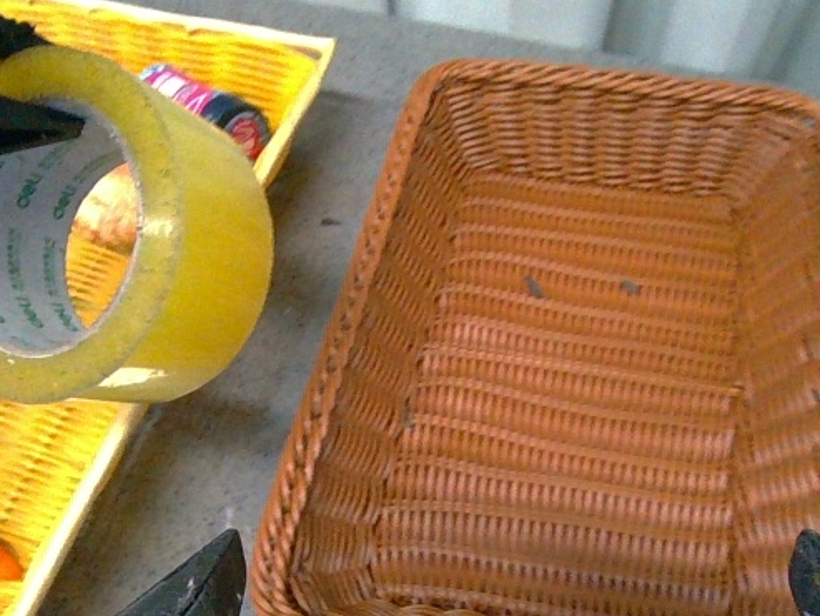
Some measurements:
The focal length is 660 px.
pointing at the tape located at column 167, row 242: required horizontal and vertical move
A) left by 3.5 inches; up by 0.6 inches B) right by 3.5 inches; up by 0.6 inches

A

What's the approach distance from the fingertips to the tape located at column 167, row 242?
A) 18.8 inches B) 9.0 inches C) 4.3 inches

C

Is the brown basket located at column 582, row 375 to the gripper's left or to its right?
A) right B) left

A

how far forward along the gripper's axis is the brown basket located at column 582, row 375 relative to the finger tips
A) 9.3 inches B) 18.4 inches C) 36.3 inches

A

